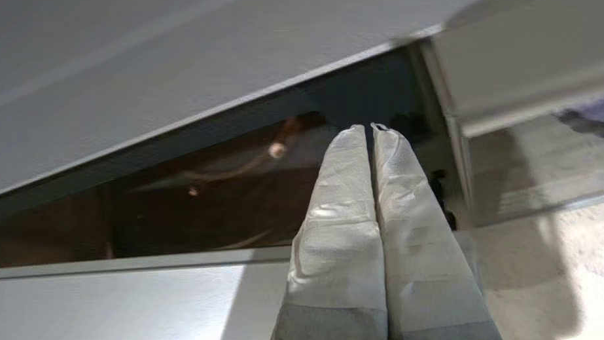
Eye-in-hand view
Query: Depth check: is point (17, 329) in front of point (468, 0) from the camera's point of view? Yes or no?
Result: No
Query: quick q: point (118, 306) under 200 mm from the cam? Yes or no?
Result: Yes
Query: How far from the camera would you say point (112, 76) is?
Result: 153 mm
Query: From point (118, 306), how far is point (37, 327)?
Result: 33 mm
